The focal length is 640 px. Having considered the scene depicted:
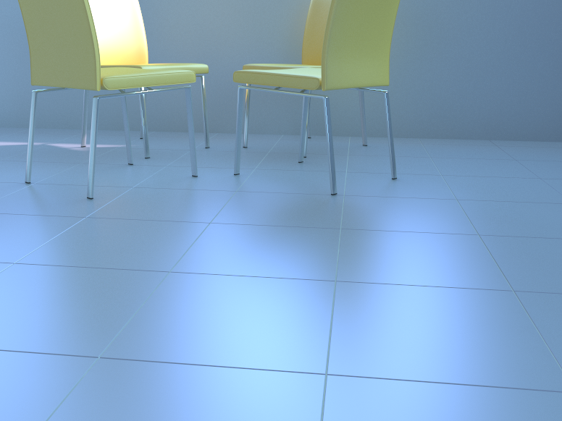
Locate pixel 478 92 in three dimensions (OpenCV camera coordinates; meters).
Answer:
(0.99, -0.60, 3.24)

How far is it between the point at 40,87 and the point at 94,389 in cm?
296

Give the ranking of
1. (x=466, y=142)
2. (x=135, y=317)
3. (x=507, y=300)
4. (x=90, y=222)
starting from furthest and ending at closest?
(x=466, y=142), (x=90, y=222), (x=507, y=300), (x=135, y=317)

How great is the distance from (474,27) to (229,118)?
132cm

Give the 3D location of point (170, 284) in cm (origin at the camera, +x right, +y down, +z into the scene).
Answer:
(-22, 15, 130)

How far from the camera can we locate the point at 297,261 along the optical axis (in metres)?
1.44

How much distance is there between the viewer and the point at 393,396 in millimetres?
901

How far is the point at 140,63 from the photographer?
3.05 m

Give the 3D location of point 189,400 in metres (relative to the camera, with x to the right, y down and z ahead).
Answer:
(-0.13, 0.26, 0.88)

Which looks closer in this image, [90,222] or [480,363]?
[480,363]

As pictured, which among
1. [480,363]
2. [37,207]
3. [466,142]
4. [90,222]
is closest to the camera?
[480,363]

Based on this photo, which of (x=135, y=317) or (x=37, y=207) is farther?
(x=37, y=207)

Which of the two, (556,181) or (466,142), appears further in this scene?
(466,142)

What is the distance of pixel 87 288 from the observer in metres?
1.27

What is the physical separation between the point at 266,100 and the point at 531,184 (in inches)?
60.5

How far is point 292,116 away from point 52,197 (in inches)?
65.1

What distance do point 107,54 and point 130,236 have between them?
1556 mm

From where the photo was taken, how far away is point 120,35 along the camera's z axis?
295cm

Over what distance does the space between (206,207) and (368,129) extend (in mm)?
1654

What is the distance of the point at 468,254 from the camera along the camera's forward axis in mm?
1504

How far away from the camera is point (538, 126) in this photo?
3252mm

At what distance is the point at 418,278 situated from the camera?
53.1 inches

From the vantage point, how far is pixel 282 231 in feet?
5.50
